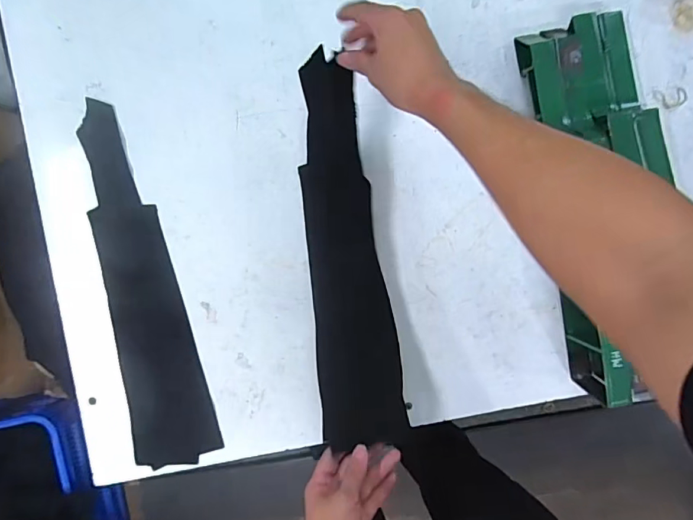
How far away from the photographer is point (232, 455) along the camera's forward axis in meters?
0.624

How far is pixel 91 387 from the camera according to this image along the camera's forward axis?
24.25 inches

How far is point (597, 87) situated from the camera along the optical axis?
0.589m

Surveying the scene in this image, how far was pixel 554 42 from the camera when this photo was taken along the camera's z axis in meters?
0.581

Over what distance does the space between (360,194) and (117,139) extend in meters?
0.323

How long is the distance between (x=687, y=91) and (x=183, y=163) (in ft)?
2.295

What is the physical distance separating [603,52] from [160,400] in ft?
2.439

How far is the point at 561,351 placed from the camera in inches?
24.93

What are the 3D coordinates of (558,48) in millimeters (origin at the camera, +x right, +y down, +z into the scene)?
(270, -270, 582)

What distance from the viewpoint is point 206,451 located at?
621mm

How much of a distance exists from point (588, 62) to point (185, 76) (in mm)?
522

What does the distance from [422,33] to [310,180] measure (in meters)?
0.243

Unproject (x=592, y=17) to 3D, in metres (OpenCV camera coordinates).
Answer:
(0.318, -0.313, 0.589)

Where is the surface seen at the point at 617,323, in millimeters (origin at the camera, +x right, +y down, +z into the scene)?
(167, 39, 281)

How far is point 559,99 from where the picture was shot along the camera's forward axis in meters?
0.586

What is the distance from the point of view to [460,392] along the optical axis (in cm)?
63.6

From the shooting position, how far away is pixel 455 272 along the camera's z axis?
0.633 meters

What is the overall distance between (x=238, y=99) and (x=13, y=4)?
28.6cm
